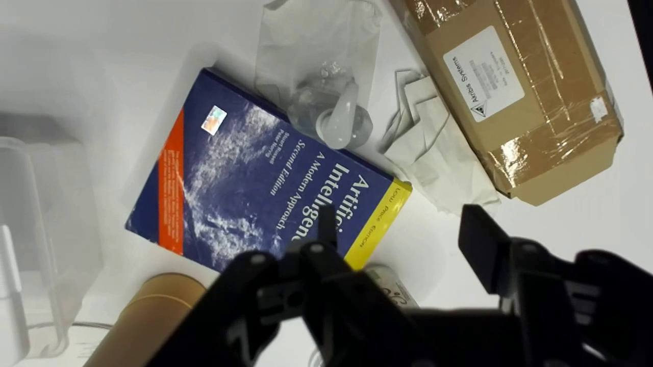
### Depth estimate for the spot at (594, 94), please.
~36.4cm

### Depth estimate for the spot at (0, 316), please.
~31.1cm

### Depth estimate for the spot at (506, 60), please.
~35.5cm

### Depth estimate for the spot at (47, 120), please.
~38.5cm

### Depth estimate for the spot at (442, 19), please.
~34.5cm

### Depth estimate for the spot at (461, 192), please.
~42.2cm

